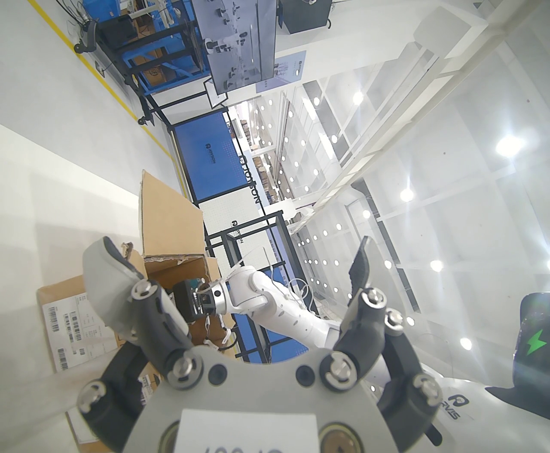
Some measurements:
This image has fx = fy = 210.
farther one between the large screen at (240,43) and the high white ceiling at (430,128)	high white ceiling
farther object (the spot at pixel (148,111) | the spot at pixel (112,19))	spot at pixel (148,111)
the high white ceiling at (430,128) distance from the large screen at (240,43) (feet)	13
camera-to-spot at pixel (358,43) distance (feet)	11
